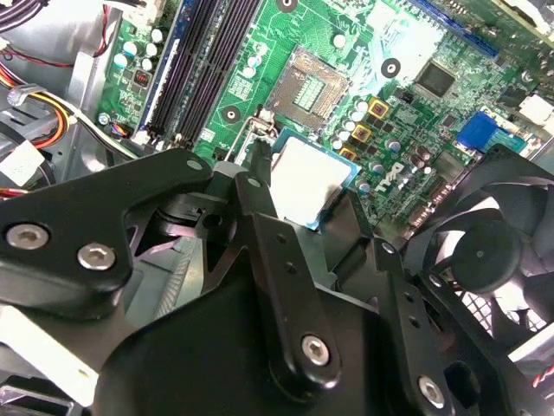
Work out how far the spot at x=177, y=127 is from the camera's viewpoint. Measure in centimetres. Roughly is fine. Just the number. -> 23
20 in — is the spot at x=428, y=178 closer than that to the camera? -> yep
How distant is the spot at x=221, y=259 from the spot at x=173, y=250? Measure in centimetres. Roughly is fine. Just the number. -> 21
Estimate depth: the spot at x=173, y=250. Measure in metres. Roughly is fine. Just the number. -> 0.30
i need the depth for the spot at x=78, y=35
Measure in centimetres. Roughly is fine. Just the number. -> 22
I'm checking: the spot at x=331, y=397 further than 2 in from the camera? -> yep
